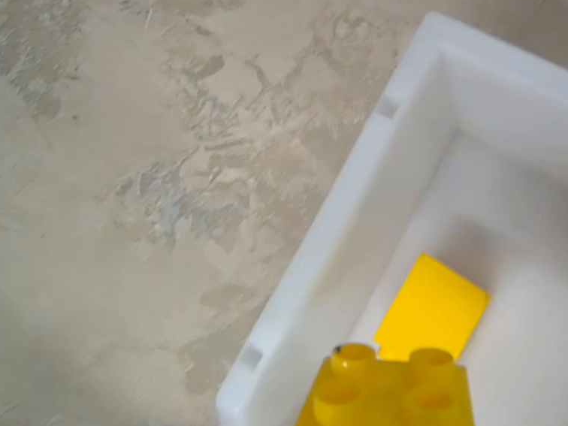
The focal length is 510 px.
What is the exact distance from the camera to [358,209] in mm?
168

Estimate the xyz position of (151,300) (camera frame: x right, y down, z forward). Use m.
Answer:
(-0.066, 0.043, 0.284)

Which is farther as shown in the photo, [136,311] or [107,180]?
[107,180]

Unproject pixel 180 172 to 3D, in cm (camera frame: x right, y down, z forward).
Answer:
(-5.3, -2.1, 29.2)

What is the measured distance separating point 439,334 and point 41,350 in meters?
0.221

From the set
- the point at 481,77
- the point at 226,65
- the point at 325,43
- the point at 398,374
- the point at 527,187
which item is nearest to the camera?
the point at 398,374

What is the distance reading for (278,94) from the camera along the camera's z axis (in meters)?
0.277

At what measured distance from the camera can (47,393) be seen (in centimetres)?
29.8

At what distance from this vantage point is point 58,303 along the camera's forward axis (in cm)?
30.7

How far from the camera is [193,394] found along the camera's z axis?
0.869 ft

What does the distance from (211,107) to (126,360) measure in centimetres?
13.2

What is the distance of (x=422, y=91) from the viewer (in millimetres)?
167

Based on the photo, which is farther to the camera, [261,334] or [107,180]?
[107,180]

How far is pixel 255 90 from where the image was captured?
28.3 cm

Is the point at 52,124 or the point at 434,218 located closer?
the point at 434,218

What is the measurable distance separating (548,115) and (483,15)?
102 mm

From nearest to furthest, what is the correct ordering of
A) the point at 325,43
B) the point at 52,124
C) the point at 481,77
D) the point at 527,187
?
the point at 481,77 < the point at 527,187 < the point at 325,43 < the point at 52,124

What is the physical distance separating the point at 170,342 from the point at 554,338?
0.187 m

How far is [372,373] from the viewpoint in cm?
9.3

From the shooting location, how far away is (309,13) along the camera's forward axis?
27.9 cm

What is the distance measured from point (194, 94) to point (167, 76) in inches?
0.85

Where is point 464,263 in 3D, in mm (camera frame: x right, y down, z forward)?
(83, 21, 219)

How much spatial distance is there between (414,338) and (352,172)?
69mm
